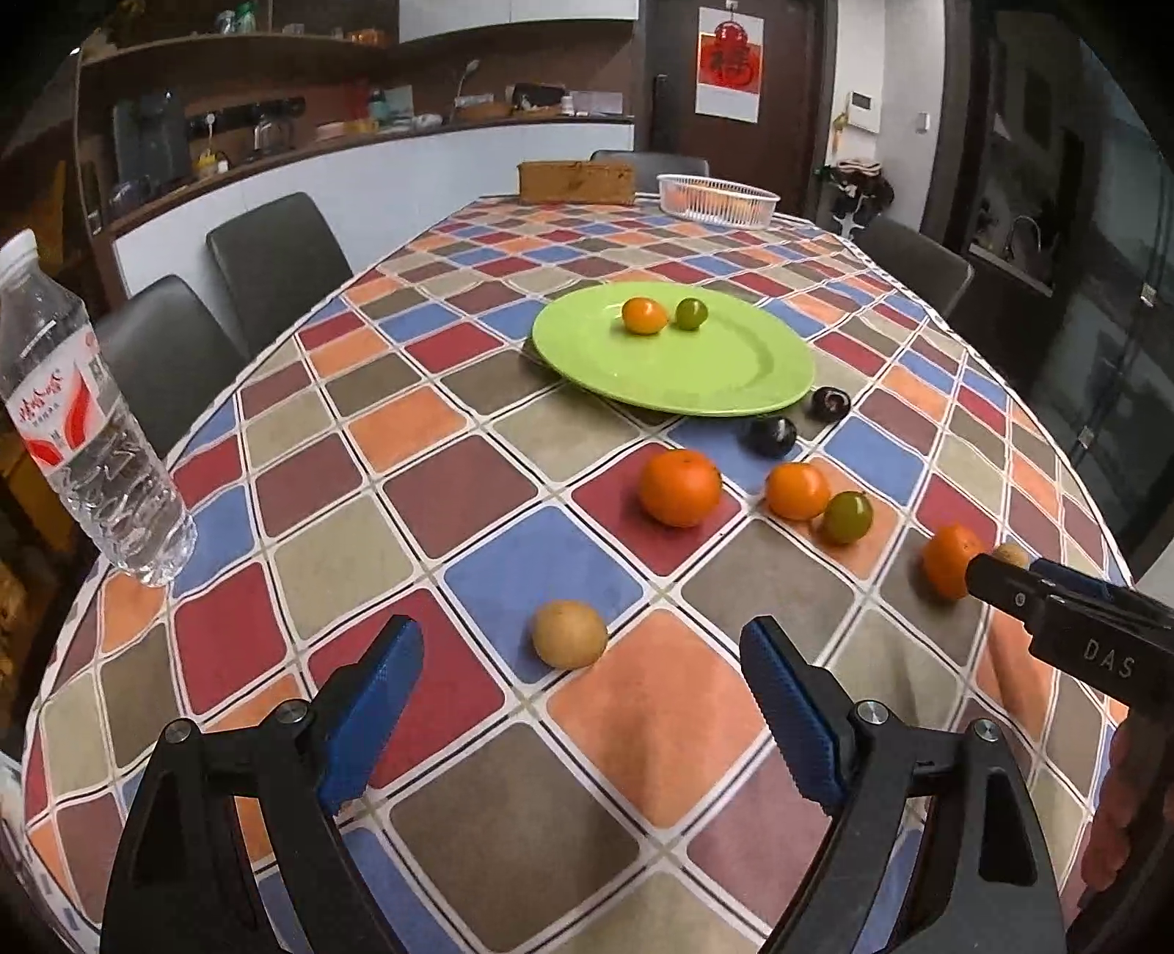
- the green plate/the small orange fruit at x=679, y=481 closer to camera: the small orange fruit
- the small orange fruit at x=679, y=481 physical width: 4 cm
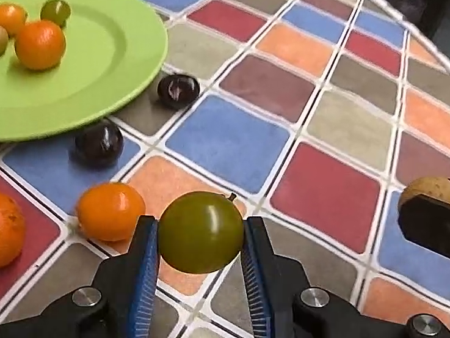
- the green tomato at x=202, y=228 physical width: 3 cm
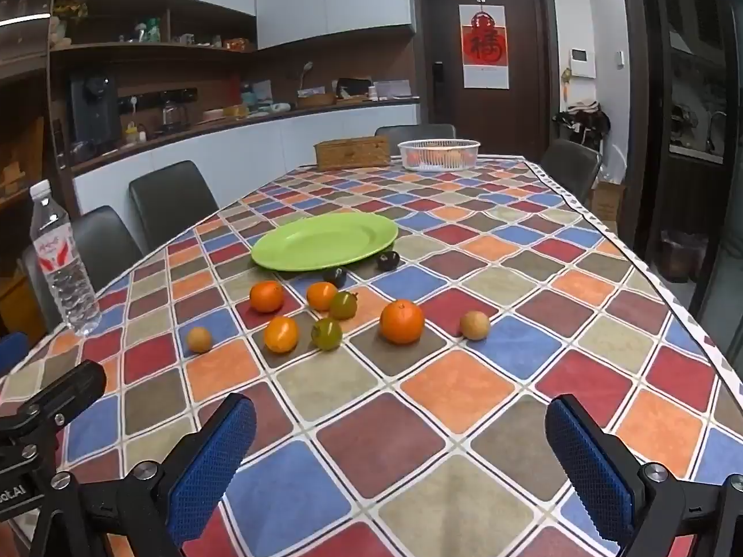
- the large orange mandarin at x=400, y=318 physical width: 4 cm
